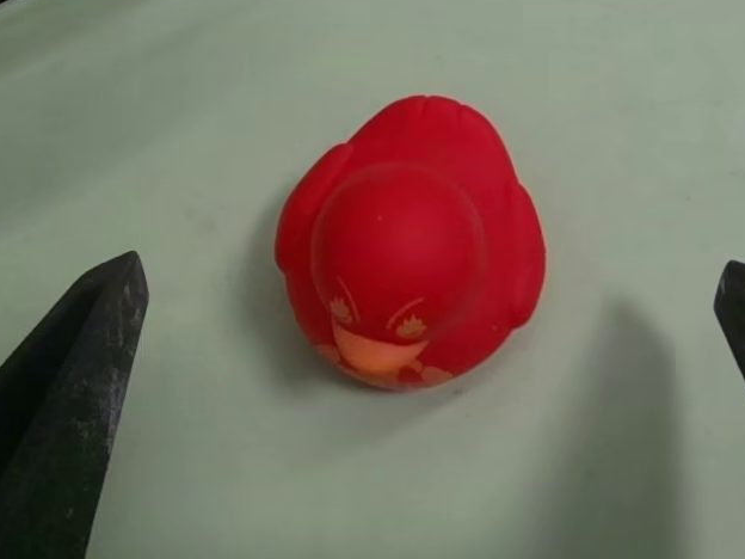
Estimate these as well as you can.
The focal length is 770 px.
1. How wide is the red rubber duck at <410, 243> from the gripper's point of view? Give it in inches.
1.7 inches
